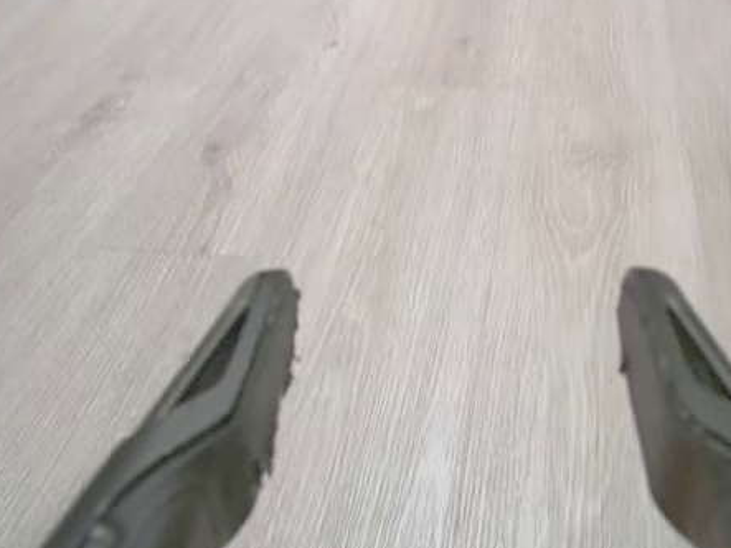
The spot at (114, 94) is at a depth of 97 cm.
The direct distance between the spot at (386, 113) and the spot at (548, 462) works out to 45 cm.
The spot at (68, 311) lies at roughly 72 cm from the camera.
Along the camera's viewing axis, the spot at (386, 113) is 88 cm out.
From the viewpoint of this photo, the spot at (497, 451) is 56 cm away.
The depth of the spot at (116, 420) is 63 cm.
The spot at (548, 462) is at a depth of 55 cm.
